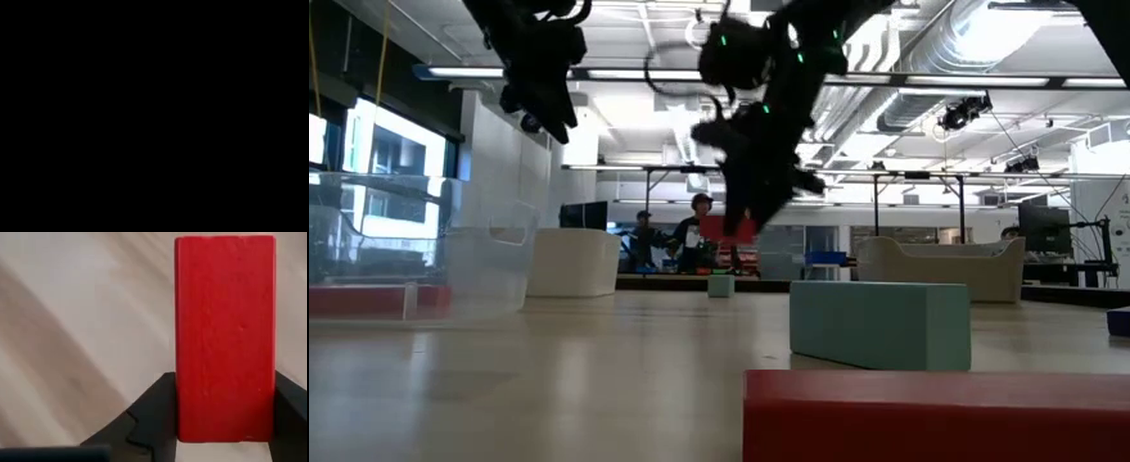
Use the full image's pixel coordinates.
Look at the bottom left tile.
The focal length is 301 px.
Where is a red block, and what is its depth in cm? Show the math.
Location: (225, 323)
Opposite edges: (224, 235), (224, 441)
Apparent size = 441 - 235 = 206 px
Physical size: about 6.1 cm
Distance = focal length * physical size / apparent size = 301 * 6.1 / 206 = 8.9 cm
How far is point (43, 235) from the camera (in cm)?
20.8
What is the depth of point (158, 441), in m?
0.072
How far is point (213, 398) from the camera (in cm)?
8.9
